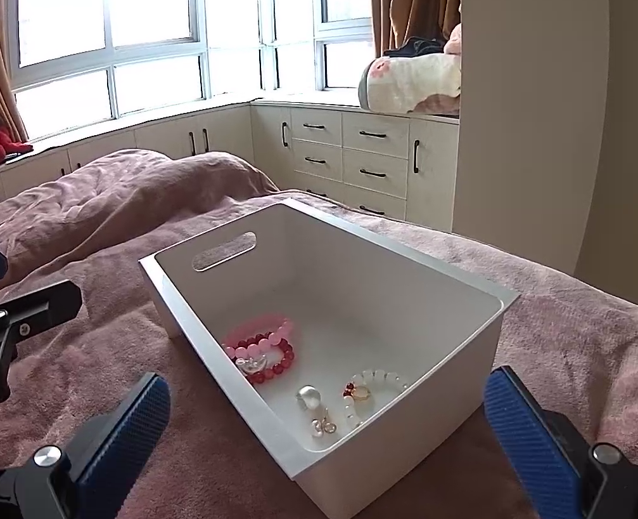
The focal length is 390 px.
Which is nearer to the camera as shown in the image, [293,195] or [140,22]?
[293,195]

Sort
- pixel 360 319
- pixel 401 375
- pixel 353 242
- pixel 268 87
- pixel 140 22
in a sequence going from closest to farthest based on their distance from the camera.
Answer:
1. pixel 401 375
2. pixel 353 242
3. pixel 360 319
4. pixel 140 22
5. pixel 268 87

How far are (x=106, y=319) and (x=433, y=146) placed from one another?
1.280m

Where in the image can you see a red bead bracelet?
[282, 365]

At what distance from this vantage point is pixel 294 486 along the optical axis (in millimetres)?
239

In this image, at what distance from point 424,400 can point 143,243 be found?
0.491 meters

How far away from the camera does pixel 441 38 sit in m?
1.592

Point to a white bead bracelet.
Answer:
(374, 387)

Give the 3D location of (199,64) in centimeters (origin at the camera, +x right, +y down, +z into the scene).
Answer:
(-85.6, -138.7, 243.9)

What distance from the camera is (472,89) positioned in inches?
34.14

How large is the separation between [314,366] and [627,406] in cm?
29.6

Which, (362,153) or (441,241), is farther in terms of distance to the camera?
(362,153)

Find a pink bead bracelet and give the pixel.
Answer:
(260,334)

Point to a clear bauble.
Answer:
(310, 397)

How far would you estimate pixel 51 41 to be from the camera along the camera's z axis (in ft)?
5.391

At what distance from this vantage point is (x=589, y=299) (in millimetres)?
366

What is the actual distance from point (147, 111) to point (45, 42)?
0.862m

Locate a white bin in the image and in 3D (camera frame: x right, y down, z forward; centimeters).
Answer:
(393, 473), at (4.7, 13.8, 22.1)

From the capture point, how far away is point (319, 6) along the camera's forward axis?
7.130 ft

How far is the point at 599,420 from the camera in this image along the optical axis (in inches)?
9.66

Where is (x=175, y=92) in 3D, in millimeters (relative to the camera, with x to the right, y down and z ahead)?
(-1006, -1159, 2403)

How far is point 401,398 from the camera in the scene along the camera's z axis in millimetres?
185
